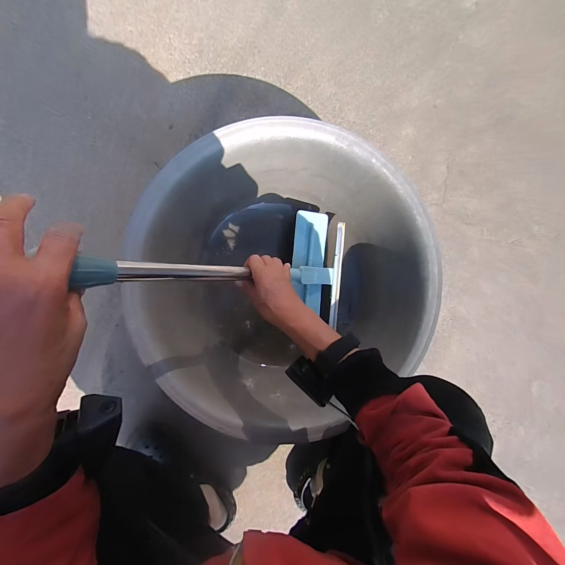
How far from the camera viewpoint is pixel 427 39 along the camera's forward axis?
76.5 centimetres

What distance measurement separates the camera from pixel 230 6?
0.674m

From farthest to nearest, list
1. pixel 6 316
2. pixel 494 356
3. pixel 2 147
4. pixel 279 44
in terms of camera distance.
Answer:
pixel 494 356 → pixel 279 44 → pixel 2 147 → pixel 6 316

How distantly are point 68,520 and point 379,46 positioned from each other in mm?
1046

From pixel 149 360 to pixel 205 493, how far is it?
31.3cm

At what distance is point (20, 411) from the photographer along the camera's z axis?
170 mm

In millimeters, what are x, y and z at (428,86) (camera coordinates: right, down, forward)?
(401, -539, 763)

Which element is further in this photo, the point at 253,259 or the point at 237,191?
the point at 237,191

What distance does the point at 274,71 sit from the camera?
2.264 feet

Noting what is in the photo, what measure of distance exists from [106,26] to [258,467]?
3.528 ft

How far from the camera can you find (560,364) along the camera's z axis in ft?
2.750

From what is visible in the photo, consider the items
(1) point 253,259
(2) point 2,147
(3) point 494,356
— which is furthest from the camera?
(3) point 494,356

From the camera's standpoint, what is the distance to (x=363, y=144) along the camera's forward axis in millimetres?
525

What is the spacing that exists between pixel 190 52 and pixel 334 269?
2.020ft

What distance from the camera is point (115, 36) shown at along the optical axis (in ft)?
2.076

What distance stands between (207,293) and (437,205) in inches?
26.03

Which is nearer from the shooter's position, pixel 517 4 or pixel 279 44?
pixel 279 44

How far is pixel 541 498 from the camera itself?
2.749 ft

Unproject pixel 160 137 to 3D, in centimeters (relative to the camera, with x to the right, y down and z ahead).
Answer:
(-27.8, -33.2, 63.7)

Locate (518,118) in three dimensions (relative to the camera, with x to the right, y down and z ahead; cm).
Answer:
(68.3, -47.3, 80.4)

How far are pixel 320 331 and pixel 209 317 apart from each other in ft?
1.102

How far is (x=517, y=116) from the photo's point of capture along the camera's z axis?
806 millimetres

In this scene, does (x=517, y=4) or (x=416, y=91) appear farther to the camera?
(x=517, y=4)
